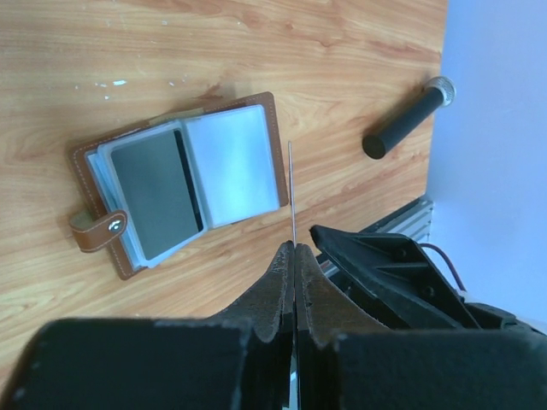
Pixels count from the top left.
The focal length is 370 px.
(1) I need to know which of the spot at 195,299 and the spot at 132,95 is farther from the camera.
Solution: The spot at 195,299 is the more distant one.
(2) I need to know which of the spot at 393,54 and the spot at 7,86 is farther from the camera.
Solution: The spot at 393,54 is the more distant one.
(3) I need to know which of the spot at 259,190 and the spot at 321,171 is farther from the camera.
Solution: The spot at 321,171 is the more distant one.
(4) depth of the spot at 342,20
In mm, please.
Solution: Approximately 405 mm.
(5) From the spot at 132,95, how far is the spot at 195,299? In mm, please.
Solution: I get 180 mm.
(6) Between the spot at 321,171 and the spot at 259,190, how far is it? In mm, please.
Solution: About 150 mm apart.
